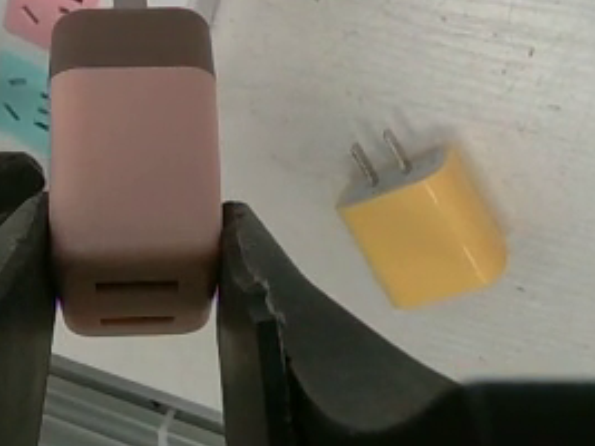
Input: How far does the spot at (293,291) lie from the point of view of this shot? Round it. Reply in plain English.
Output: The spot at (293,291) is at a depth of 11 centimetres.
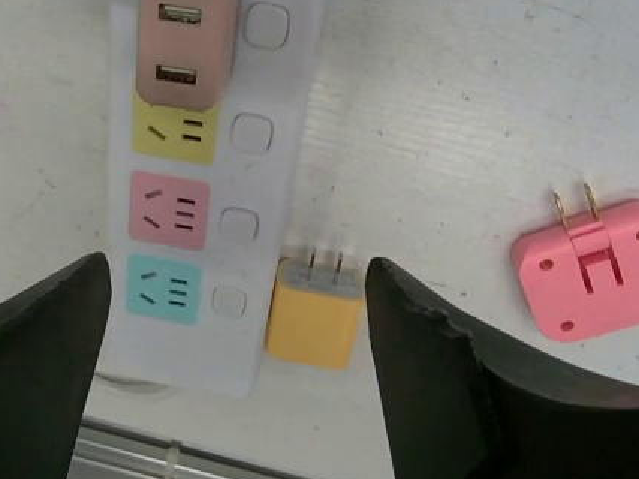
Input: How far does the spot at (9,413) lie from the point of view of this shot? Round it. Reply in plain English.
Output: The spot at (9,413) is at a depth of 9 centimetres.
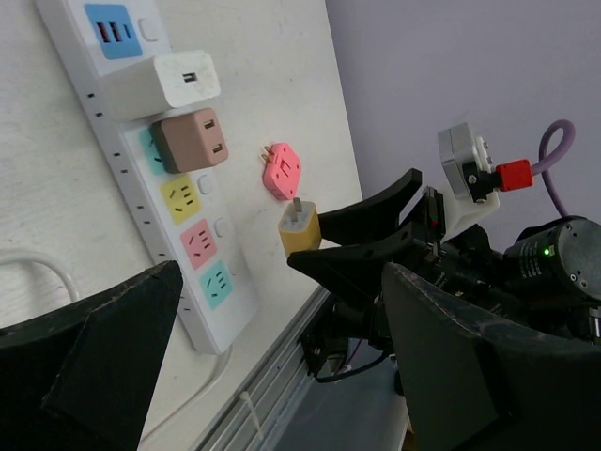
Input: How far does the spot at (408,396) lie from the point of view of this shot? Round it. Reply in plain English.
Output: The spot at (408,396) is at a depth of 12 centimetres.
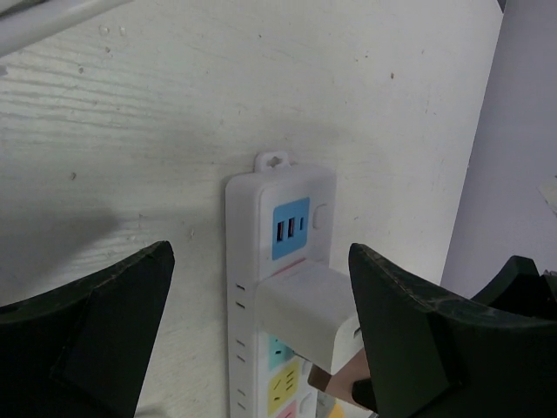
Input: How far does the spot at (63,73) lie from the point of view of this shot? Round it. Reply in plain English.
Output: The spot at (63,73) is at a depth of 13 centimetres.
